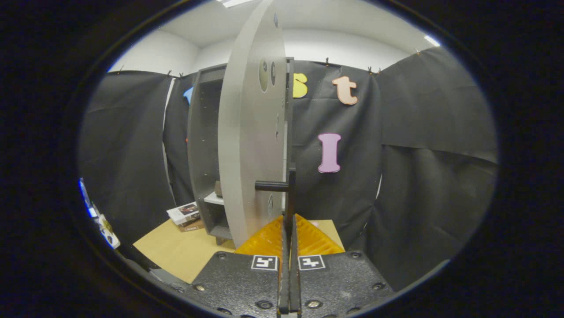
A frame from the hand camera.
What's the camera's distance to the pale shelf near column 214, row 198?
11.5 centimeters.
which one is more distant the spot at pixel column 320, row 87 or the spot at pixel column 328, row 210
The spot at pixel column 328, row 210.
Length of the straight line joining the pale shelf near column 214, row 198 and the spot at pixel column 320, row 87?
31.8 centimeters.
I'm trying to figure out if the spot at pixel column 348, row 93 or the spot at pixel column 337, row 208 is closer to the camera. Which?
The spot at pixel column 348, row 93.
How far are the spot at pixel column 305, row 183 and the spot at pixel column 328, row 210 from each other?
10.5 centimeters.
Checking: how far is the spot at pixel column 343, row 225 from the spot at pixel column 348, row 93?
38.0 centimeters.
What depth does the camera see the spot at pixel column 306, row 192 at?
32.4 centimeters.
